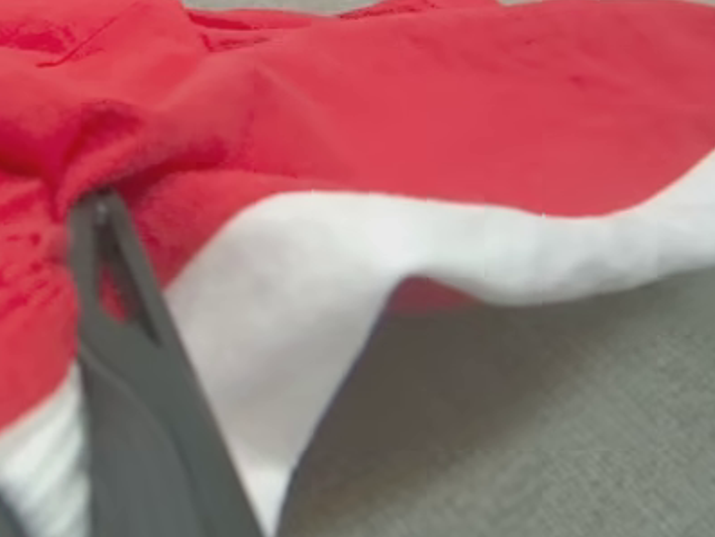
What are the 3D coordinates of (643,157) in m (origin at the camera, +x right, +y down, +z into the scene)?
(0.057, -0.024, 0.208)

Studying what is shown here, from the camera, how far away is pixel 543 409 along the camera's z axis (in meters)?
0.235

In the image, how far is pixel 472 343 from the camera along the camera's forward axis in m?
0.240

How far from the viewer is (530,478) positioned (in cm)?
22.0

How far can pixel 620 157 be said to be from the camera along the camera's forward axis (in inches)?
8.08

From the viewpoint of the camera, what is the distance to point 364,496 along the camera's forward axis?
0.199m

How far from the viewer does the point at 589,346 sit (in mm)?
255

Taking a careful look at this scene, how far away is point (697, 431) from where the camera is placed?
252 millimetres

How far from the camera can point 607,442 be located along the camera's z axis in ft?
0.778

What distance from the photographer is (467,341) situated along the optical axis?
23.9 cm
